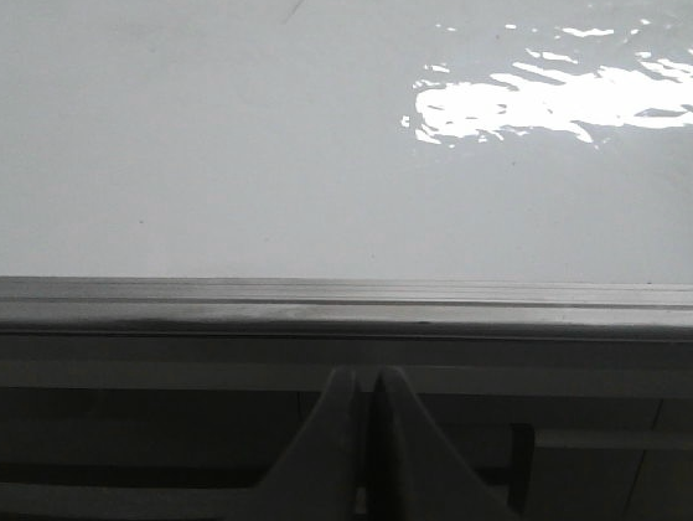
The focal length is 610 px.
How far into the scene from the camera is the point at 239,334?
0.25 metres

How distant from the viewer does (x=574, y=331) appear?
23.8 centimetres

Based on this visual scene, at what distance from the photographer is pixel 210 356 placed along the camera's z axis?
0.890ft

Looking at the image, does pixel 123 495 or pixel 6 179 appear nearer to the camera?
pixel 6 179

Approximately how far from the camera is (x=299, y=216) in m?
0.26

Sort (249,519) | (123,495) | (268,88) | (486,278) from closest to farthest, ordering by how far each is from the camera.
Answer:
(249,519), (486,278), (268,88), (123,495)

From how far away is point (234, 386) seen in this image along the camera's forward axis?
11.53 inches

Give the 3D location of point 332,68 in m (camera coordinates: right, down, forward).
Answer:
(-0.006, -0.085, 0.268)

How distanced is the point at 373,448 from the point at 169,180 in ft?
0.64

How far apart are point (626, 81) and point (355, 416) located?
0.739 ft

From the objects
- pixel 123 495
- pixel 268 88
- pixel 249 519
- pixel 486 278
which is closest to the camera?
pixel 249 519

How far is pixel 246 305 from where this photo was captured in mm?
250

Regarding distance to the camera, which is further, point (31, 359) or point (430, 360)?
point (31, 359)

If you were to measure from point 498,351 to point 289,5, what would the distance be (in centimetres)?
17.7

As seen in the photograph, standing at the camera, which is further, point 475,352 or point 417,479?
point 475,352

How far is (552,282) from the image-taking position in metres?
0.25

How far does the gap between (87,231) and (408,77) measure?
0.500 feet

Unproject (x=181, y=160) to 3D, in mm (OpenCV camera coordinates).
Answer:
(-71, -43, 266)

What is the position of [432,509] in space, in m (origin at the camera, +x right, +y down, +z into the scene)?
(0.010, 0.028, 0.071)

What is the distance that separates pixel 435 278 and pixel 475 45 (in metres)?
0.10

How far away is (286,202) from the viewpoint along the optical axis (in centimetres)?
26.0

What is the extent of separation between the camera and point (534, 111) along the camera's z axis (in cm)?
25.8
